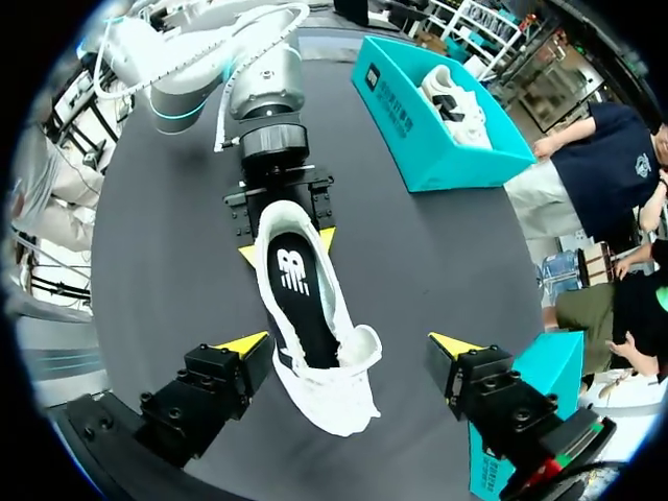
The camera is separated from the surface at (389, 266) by thirty-three centimetres.
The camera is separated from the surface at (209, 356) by six centimetres.
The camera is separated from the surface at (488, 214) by forty-one centimetres.
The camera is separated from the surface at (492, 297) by thirty-six centimetres.
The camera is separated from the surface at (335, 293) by twenty-one centimetres.
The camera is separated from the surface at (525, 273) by forty-one centimetres.
